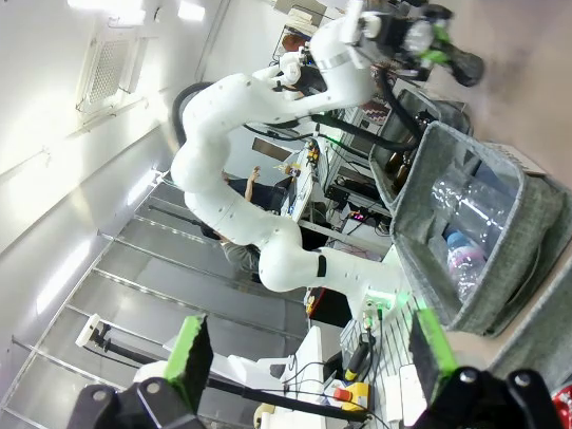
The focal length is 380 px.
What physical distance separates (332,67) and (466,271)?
1.586 ft

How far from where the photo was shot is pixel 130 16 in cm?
263.2

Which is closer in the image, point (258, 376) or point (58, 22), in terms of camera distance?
point (258, 376)

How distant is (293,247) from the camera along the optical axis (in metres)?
0.976

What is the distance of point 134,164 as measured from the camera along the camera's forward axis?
13.543 ft

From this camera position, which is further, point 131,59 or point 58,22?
point 131,59

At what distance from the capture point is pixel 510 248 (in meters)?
0.364

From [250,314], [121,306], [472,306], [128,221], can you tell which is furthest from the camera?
[128,221]

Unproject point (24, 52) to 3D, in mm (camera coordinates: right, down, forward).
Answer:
(-1531, -927, 1699)

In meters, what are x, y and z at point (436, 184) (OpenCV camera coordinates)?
(0.263, -0.053, 0.631)

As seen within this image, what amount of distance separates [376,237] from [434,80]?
6.057 feet

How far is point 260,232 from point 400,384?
1.633 ft

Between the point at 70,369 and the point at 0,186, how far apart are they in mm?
1503

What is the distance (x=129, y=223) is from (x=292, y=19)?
3.422 m

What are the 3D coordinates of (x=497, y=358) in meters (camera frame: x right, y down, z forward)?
(0.206, 0.143, 0.314)

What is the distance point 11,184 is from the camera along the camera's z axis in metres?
2.060

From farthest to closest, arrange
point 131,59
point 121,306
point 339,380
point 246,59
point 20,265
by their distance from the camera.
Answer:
point 246,59, point 121,306, point 131,59, point 20,265, point 339,380

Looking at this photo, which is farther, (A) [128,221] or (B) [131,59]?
(A) [128,221]

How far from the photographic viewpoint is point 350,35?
0.593 meters

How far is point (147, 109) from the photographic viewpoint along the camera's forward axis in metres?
3.880

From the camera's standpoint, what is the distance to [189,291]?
149.07 inches

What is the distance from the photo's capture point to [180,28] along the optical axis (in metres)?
3.748

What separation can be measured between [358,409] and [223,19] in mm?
5142
